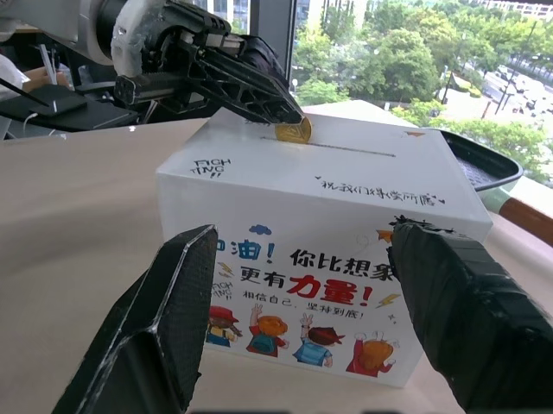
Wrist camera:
Looking at this photo, what's the depth of the gold coin at <294, 131>?
A) 10 centimetres
B) 5 centimetres
C) 21 centimetres
D) 45 centimetres

C) 21 centimetres

I wonder if the spot at <452, 347> is further away from the camera than the spot at <321, 287>.
A) Yes
B) No

B) No

So how far is the gold coin at <294, 131> from the spot at <452, 347>?
A) 34 centimetres
B) 71 centimetres
C) 8 centimetres
D) 16 centimetres

D) 16 centimetres

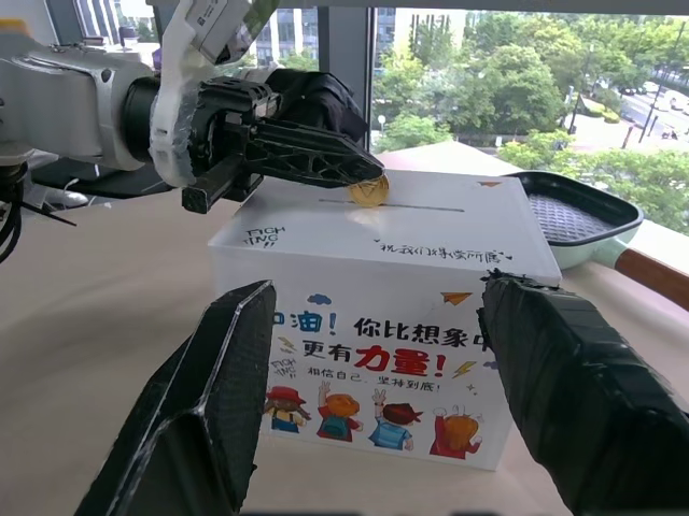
Looking at this photo, what's the depth of the gold coin at <369, 191>?
A) 23 centimetres
B) 11 centimetres

A) 23 centimetres

I wonder if the spot at <257, 82> is further away from the camera than the white box at <398, 324>.
A) No
B) Yes

B) Yes

So how far is the gold coin at <369, 191> from the white box at <398, 324>?
A) 7 centimetres
B) 3 centimetres
C) 5 centimetres
D) 11 centimetres

A) 7 centimetres

